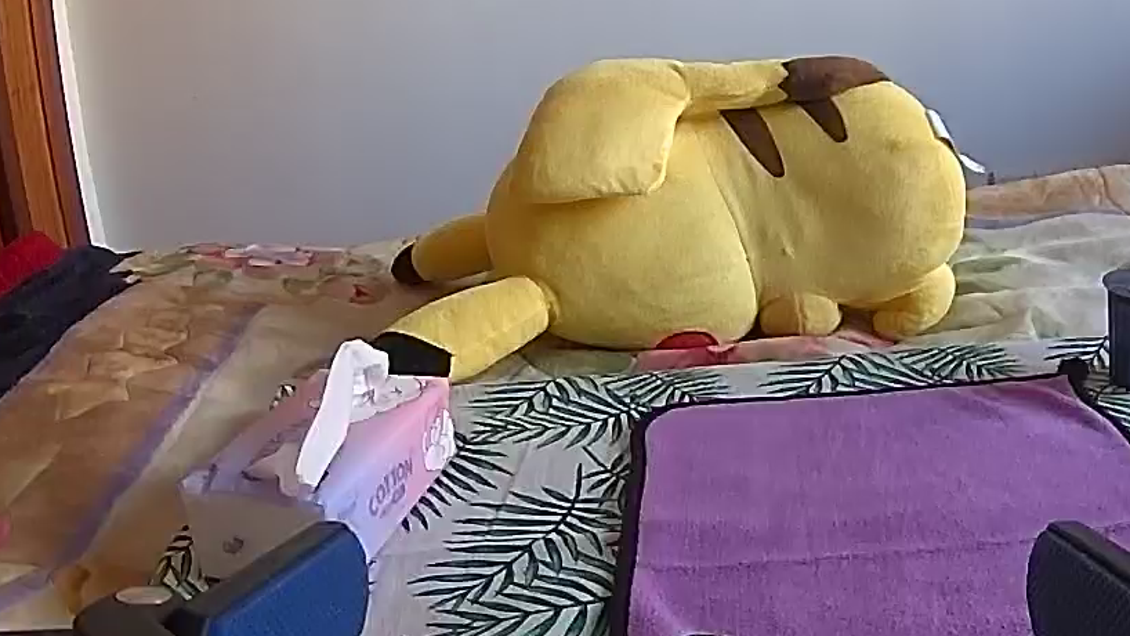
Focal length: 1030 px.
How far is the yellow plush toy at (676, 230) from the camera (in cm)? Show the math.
Actual size: about 21.5 cm
Endpoints: (660, 59), (686, 332)
Apparent size = sqrt((686 - 660)^2 + (332 - 59)^2) = 274 px
Depth = focal length * actual size / apparent size = 1030 * 21.5 / 274 = 80.8 cm
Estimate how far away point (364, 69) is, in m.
1.76
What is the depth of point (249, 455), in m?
0.47
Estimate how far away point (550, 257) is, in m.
0.76
